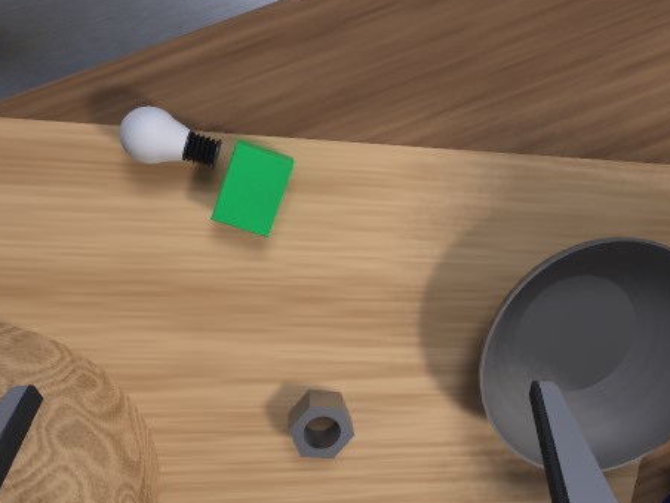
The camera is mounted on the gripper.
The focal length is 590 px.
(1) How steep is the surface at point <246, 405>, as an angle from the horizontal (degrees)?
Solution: 0
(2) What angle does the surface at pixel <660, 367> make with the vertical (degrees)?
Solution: 51
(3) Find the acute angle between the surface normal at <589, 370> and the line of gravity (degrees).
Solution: 0
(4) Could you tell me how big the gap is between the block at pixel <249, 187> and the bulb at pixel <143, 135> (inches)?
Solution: 0.2
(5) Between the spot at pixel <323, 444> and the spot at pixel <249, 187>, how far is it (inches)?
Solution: 4.8
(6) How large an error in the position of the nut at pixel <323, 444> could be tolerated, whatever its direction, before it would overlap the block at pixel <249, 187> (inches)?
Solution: 3.1
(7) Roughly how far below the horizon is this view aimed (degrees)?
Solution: 71
